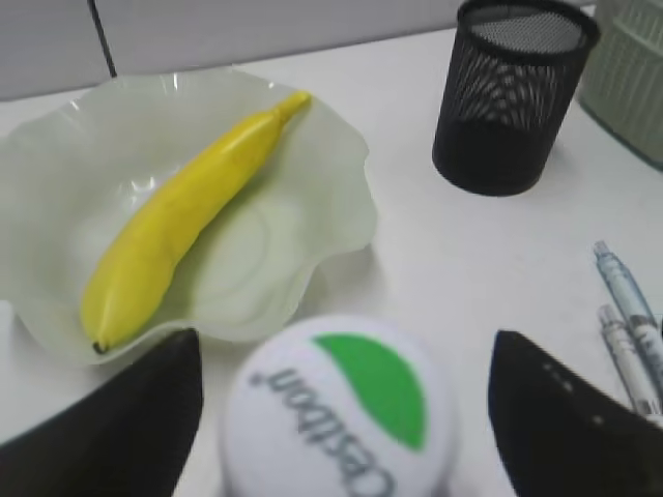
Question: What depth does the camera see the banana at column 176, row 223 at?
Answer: About 26.7 centimetres

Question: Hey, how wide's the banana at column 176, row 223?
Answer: About 3.2 centimetres

